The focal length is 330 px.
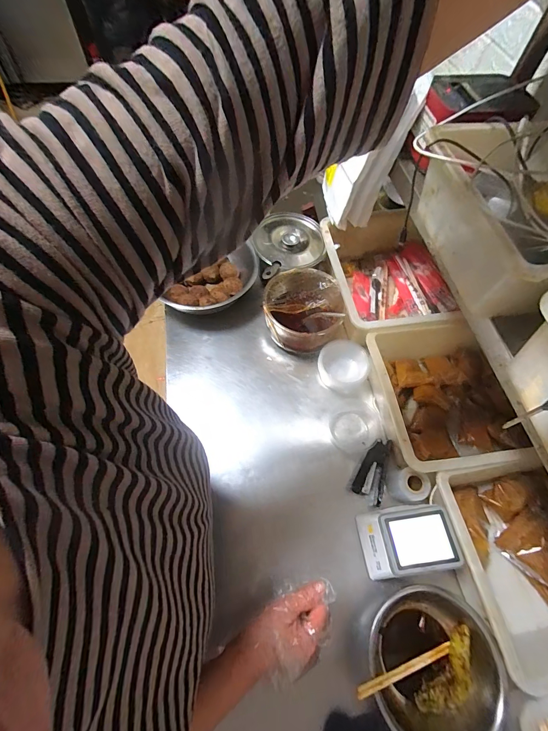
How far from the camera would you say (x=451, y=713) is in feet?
1.525

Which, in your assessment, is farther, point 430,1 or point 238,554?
point 238,554

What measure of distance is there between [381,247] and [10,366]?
2.796 ft

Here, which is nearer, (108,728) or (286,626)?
(108,728)

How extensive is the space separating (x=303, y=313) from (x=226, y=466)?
368 millimetres

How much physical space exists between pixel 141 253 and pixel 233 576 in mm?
608

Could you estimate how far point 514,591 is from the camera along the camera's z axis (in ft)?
1.785

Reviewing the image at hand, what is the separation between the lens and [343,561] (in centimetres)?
58.5

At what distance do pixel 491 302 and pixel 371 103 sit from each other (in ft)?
1.052

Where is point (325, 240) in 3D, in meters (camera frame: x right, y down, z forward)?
(0.119, -0.286, 0.757)

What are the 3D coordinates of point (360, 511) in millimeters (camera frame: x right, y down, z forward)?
(160, 270, 610)

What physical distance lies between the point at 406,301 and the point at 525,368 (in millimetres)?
465

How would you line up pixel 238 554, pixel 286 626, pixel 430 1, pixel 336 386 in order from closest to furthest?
pixel 430 1, pixel 286 626, pixel 238 554, pixel 336 386

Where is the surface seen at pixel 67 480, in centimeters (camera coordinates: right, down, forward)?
(-12.0, 6.7, 19.1)

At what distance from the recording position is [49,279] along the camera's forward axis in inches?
6.02

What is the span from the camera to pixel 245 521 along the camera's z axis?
0.631 m

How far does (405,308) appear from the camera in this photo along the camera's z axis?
0.804 m

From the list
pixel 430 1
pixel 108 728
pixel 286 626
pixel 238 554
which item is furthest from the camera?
pixel 238 554

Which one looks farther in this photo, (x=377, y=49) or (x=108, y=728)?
(x=108, y=728)

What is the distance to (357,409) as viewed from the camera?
68.0 centimetres

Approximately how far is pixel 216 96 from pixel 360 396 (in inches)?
23.86

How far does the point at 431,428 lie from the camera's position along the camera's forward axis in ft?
2.133

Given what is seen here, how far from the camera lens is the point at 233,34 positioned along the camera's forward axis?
14.4 cm
